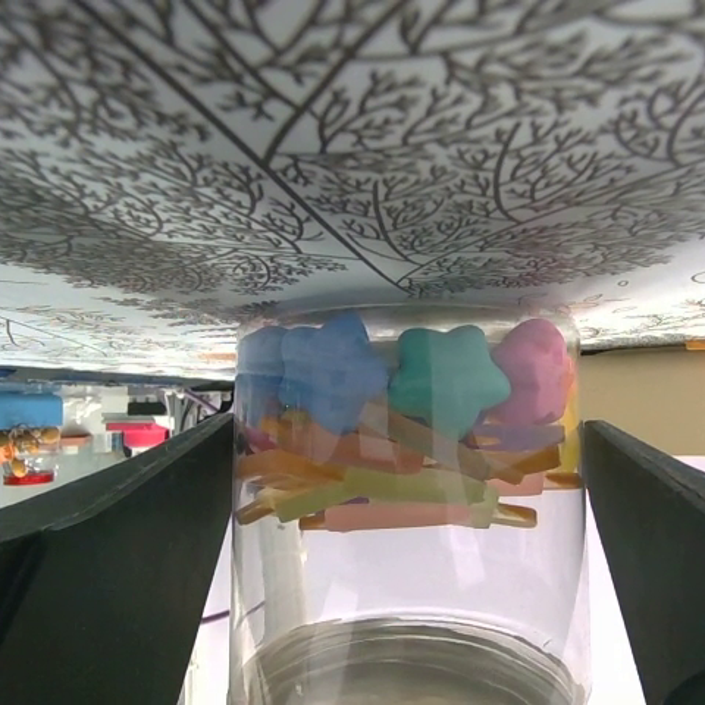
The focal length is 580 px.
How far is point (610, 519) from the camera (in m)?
0.13
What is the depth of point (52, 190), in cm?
5.4
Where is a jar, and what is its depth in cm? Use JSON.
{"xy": [411, 507], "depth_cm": 11.4}
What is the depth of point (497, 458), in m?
0.12
